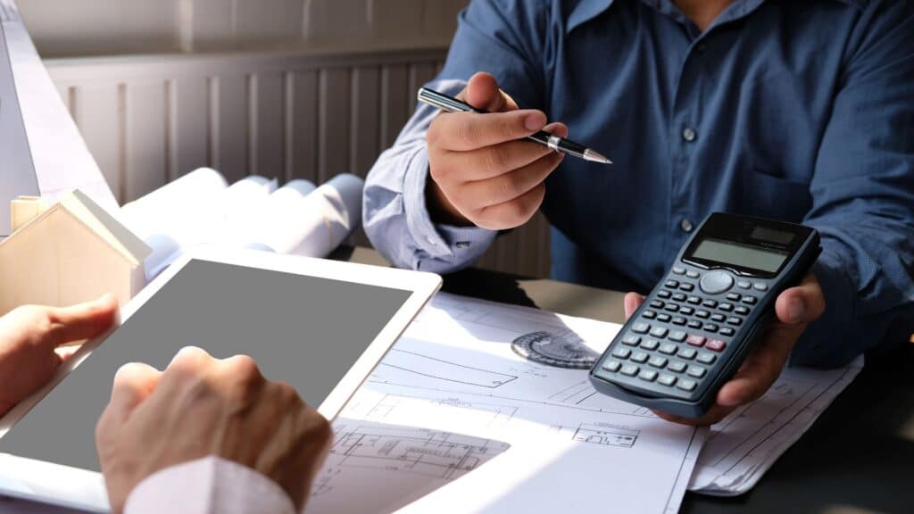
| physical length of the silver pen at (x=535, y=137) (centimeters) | 14 |
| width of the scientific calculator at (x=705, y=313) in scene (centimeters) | 7 |
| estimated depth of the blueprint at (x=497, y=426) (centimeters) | 90 |
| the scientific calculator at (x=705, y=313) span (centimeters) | 15 |
